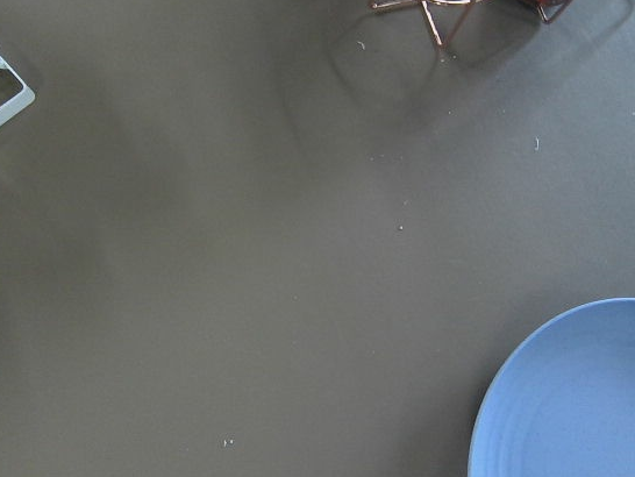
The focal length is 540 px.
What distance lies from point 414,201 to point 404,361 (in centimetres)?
10.9

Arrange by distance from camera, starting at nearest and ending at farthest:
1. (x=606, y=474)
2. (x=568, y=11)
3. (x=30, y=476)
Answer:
1. (x=30, y=476)
2. (x=606, y=474)
3. (x=568, y=11)

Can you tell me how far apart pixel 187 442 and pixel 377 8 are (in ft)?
1.072

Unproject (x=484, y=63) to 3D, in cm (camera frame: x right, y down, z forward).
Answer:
(12.5, -13.1, 40.0)

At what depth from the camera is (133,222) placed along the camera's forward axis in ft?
1.168

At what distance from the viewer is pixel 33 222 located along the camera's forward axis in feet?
1.151

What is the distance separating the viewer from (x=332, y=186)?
0.372 metres

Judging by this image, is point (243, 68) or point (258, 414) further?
point (243, 68)

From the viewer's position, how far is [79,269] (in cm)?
34.8

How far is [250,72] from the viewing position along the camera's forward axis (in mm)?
382

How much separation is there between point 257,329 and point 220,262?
50 millimetres

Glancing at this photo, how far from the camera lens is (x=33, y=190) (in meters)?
0.355

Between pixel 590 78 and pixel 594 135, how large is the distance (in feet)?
0.152

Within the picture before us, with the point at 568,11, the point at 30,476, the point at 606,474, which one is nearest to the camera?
the point at 30,476

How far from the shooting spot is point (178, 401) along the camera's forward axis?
1.109ft

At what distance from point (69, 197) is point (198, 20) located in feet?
0.500

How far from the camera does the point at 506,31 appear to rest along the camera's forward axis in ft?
1.333

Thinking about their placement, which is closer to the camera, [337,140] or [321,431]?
[321,431]

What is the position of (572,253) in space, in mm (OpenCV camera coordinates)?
(182, 10, 379)

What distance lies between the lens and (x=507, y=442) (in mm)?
345

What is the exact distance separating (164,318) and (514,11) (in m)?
0.342

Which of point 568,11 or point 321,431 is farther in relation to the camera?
point 568,11

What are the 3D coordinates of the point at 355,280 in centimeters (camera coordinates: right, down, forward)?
(2.5, 2.8, 36.1)
